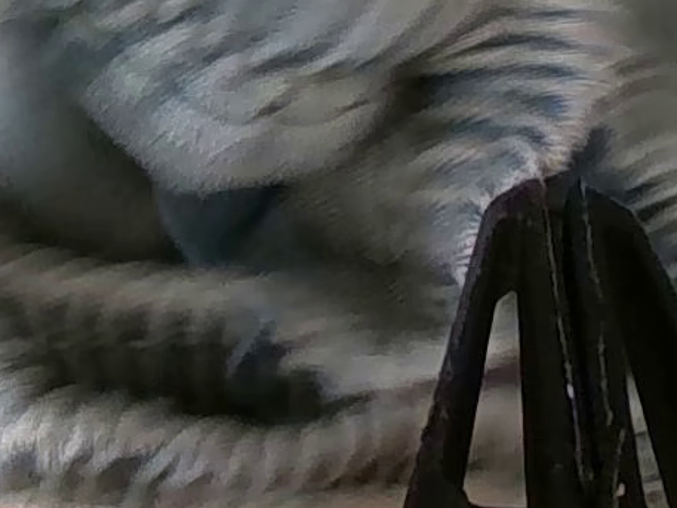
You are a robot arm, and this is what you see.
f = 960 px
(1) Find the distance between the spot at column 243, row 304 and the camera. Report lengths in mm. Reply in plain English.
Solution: Roughly 154 millimeters from the viewpoint.
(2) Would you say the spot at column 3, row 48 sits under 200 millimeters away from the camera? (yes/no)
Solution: yes
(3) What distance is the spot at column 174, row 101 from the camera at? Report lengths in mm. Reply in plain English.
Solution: Roughly 144 millimeters.
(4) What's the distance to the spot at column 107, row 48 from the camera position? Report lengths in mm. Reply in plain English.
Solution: 147 millimeters.
